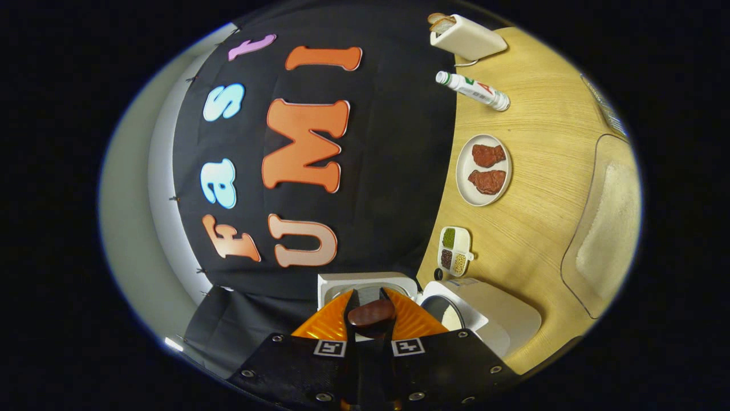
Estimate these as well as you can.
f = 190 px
For the log: distance between the bottle near (471,90) and pixel (339,129)? Tell me briefly.
They're about 48.3 centimetres apart.
For the log: distance between pixel (343,153) and the plate near (483,170)? Tell me briefly.
They're about 49.0 centimetres apart.
For the log: distance between pixel (264,169) and pixel (515,136)? Tell me briefly.
They're about 83.7 centimetres apart.
For the log: distance between pixel (381,277) and pixel (343,150)? Tell me briefly.
They're about 52.2 centimetres apart.
Pixel (381,277): less than 70 centimetres from camera? Return a boolean.
True
What is the distance between the camera and the plate near (483,170)? Tell me briefly.
It's roughly 41.8 centimetres from the lens.
